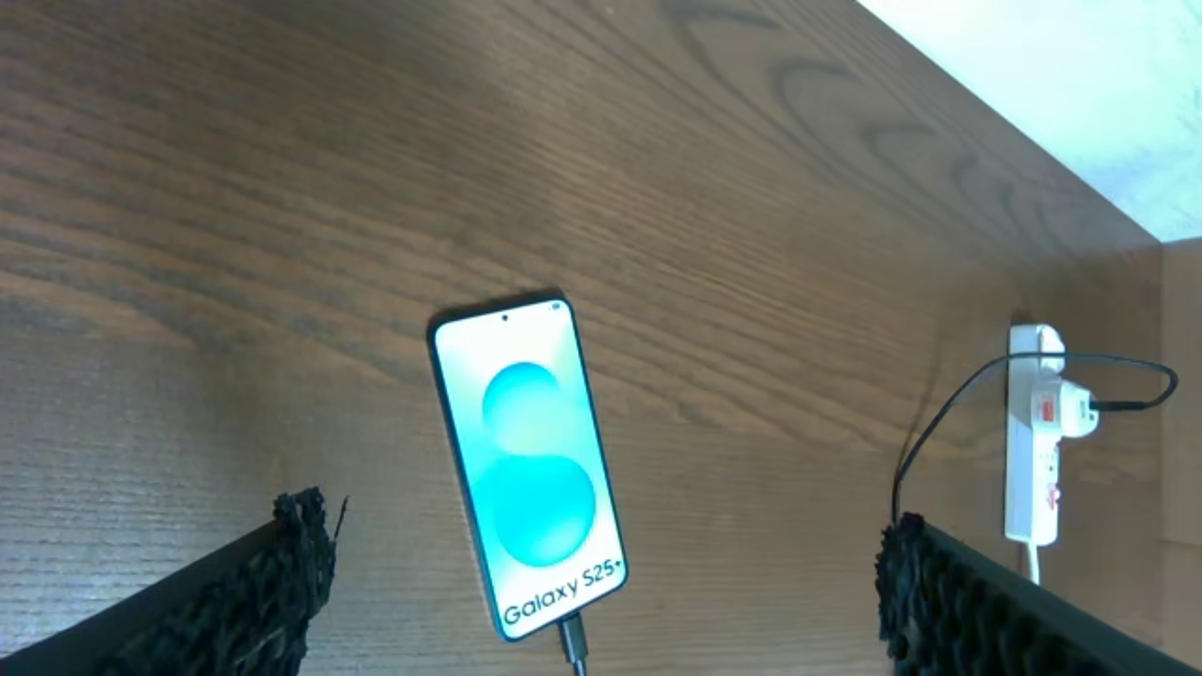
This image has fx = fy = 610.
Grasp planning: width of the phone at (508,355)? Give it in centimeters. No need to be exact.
7 cm

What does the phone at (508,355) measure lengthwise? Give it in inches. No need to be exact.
6 in

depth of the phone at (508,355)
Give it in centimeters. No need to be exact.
29 cm

